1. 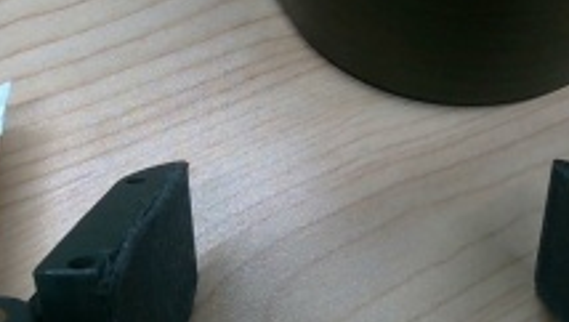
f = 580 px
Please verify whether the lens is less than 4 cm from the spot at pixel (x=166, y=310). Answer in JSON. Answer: {"answer": false}
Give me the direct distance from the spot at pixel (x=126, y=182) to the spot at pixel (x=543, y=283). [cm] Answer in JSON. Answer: {"answer_cm": 7.4}
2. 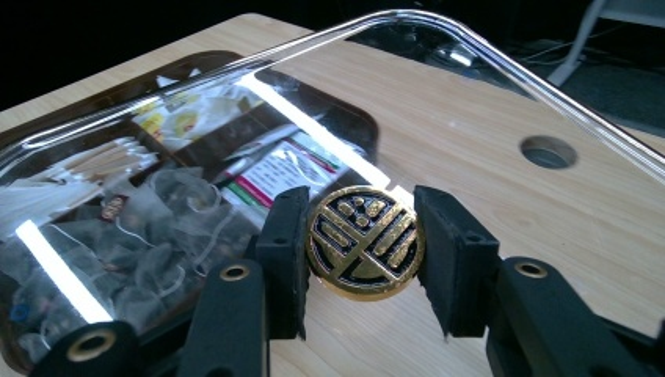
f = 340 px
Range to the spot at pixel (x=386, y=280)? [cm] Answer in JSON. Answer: {"answer_cm": 8.5}
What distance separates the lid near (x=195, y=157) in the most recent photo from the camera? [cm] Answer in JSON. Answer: {"answer_cm": 27.0}
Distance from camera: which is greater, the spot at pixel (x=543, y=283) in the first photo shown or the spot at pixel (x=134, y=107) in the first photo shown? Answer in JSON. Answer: {"answer": "spot at pixel (x=134, y=107) in the first photo shown"}
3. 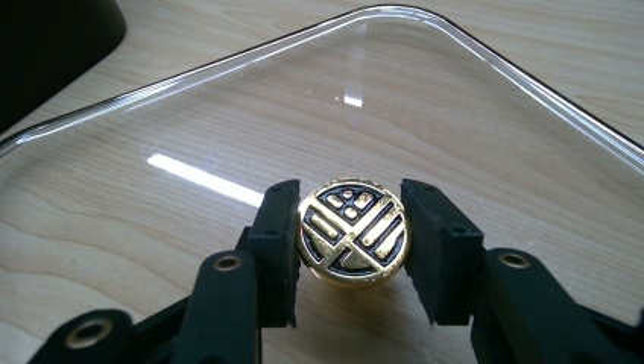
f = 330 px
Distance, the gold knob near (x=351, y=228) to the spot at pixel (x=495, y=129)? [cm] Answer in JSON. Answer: {"answer_cm": 11.5}
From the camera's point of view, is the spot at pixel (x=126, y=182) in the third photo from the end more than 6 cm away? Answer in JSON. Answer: {"answer": true}
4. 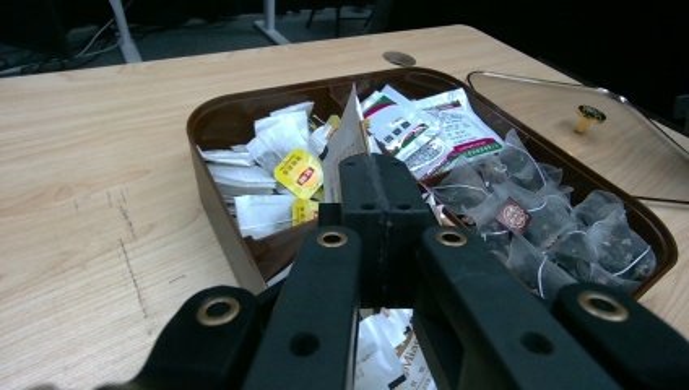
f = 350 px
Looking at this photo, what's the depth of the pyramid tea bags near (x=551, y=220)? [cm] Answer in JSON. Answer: {"answer_cm": 22.7}
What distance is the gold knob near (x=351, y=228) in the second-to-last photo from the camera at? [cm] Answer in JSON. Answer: {"answer_cm": 8.5}
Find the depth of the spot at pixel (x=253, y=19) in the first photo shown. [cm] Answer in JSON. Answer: {"answer_cm": 13.7}
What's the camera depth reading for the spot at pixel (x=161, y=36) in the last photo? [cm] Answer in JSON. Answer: {"answer_cm": 189.7}
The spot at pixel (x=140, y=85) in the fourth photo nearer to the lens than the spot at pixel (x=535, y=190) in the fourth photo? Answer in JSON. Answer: {"answer": false}
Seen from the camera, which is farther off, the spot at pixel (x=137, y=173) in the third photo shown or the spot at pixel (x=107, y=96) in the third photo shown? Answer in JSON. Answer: {"answer": "spot at pixel (x=107, y=96) in the third photo shown"}
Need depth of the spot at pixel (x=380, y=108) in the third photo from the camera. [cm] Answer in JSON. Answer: {"answer_cm": 17.0}
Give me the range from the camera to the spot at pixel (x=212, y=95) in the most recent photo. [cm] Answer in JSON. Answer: {"answer_cm": 37.5}
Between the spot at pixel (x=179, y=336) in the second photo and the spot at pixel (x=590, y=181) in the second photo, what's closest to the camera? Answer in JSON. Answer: {"answer": "spot at pixel (x=179, y=336) in the second photo"}
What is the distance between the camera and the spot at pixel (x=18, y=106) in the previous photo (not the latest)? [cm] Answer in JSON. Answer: {"answer_cm": 16.8}
